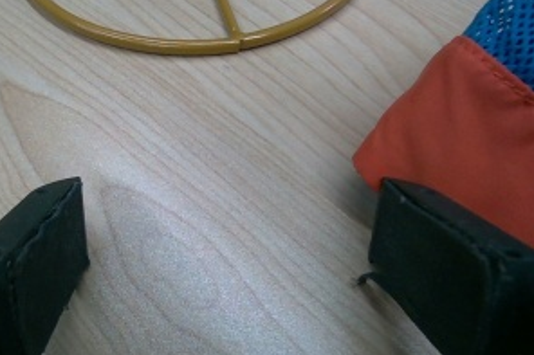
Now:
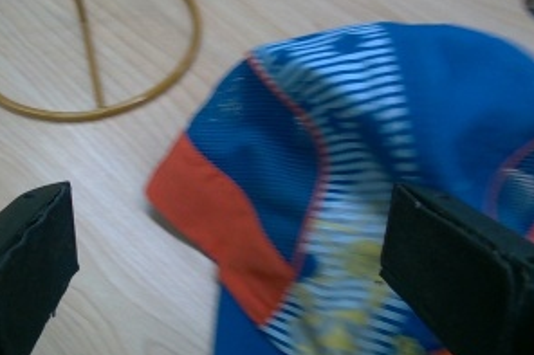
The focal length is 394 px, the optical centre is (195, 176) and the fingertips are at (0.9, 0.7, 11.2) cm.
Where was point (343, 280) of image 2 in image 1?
out of view
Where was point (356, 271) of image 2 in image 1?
out of view
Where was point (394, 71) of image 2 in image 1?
out of view
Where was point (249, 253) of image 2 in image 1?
out of view
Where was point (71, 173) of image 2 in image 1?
[191, 134]
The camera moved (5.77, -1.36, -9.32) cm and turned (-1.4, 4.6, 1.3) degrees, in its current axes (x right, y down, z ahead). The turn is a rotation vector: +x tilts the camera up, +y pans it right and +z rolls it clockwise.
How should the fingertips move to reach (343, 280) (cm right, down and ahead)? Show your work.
In image 1: out of view, so can't triangulate
Estimated depth ≈ 13.6 cm
Right of the camera = (x - centre x) · depth / focal length = (343 - 195) · 13.6 / 394 = 5.1 cm
Down from the camera = (y - centre y) · depth / focal length = (280 - 176) · 13.6 / 394 = 3.6 cm
Offset = (right, down, depth) - fingertips = (5.1, 3.6, 13.6) - (0.9, 0.7, 11.2) = (4.2, 2.9, 2.4) cm
Between the fingers? no
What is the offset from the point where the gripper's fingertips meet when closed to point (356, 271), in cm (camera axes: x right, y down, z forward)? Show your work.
In image 1: out of view, so can't triangulate
Estimated depth ≈ 13.4 cm
Right of the camera = (x - centre x) · depth / focal length = (356 - 195) · 13.4 / 394 = 5.5 cm
Down from the camera = (y - centre y) · depth / focal length = (271 - 176) · 13.4 / 394 = 3.2 cm
Offset = (right, down, depth) - fingertips = (5.5, 3.2, 13.4) - (0.9, 0.7, 11.2) = (4.6, 2.5, 2.2) cm
Between the fingers? no
